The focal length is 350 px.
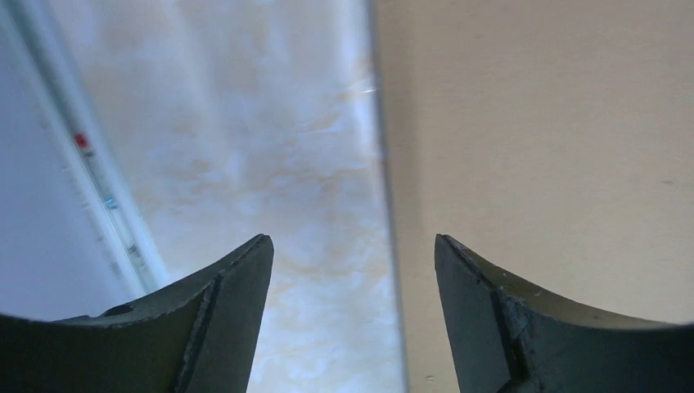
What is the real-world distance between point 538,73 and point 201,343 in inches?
6.95

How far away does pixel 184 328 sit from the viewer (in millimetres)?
72

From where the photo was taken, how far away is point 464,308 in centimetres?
10.8

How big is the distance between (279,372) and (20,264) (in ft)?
0.492

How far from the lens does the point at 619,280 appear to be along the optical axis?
21.3 cm

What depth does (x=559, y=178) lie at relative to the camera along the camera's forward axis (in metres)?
0.187

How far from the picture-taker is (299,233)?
0.190m

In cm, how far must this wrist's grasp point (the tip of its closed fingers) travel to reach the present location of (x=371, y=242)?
4.7

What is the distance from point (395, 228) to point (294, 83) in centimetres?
9.0

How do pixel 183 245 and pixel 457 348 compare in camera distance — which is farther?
pixel 183 245

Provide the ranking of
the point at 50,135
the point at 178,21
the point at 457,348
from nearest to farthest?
the point at 457,348 < the point at 178,21 < the point at 50,135

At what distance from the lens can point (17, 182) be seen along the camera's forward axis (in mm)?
170

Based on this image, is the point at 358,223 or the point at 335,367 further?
the point at 335,367

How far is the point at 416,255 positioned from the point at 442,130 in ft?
0.230

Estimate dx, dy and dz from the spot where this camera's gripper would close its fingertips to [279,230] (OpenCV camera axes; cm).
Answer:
(-3.9, -0.1, 3.9)

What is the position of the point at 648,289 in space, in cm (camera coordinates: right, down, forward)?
(18.4, 5.8, 21.7)

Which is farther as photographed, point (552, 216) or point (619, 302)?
point (619, 302)

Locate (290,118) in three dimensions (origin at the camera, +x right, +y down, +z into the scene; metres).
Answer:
(-0.029, -0.037, 0.168)

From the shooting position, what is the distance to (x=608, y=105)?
0.572ft

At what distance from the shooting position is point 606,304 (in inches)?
8.64

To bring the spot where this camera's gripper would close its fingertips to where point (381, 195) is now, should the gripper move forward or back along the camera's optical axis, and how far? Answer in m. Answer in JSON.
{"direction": "forward", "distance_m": 0.036}

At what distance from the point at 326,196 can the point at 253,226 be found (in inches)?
1.65

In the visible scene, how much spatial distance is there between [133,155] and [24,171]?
54 millimetres

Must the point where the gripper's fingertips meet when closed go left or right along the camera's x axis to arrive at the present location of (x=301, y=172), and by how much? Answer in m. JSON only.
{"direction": "left", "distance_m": 0.026}

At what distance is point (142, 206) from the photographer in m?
0.180

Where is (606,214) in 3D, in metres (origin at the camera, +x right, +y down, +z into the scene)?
(0.142, 0.010, 0.196)

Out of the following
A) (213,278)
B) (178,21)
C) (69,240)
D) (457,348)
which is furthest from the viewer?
(69,240)
